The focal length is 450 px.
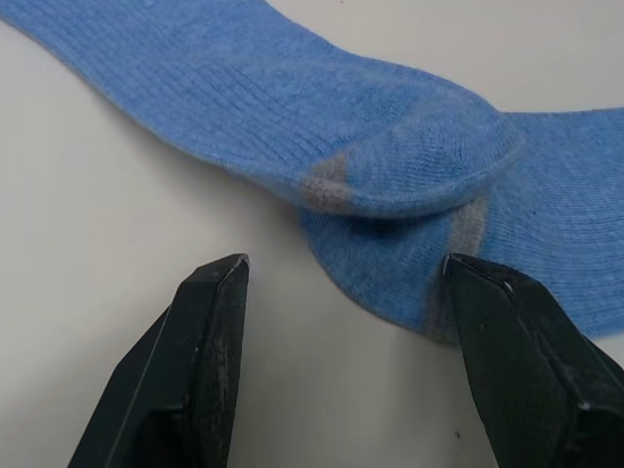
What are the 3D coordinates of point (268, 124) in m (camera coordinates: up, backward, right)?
(0.028, -0.115, -0.011)

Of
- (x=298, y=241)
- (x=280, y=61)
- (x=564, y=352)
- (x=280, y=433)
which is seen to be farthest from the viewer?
(x=280, y=61)

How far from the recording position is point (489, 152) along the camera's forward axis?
0.101 metres

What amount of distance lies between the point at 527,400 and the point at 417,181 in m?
0.047

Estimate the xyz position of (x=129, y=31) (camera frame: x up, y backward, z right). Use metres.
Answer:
(0.062, -0.135, -0.056)

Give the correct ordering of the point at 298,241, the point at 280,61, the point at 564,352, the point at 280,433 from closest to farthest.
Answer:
1. the point at 564,352
2. the point at 280,433
3. the point at 298,241
4. the point at 280,61

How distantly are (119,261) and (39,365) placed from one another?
0.025 metres

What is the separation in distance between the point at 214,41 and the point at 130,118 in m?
0.041

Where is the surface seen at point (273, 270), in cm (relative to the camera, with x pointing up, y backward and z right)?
(-0.8, -10.1, -0.9)

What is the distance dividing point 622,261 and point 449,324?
5.3cm

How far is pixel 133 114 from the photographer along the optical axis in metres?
0.114

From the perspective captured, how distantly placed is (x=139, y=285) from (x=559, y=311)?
0.078m

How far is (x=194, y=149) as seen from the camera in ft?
0.360

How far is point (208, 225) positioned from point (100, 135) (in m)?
0.038

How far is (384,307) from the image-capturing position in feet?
0.326

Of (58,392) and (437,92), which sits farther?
(437,92)

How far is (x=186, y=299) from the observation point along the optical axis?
72 mm

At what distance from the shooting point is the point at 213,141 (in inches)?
4.37

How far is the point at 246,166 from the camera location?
4.15 inches

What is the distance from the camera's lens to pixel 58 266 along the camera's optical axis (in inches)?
3.72

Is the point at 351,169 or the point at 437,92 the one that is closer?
the point at 351,169

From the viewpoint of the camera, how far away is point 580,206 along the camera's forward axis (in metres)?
0.123
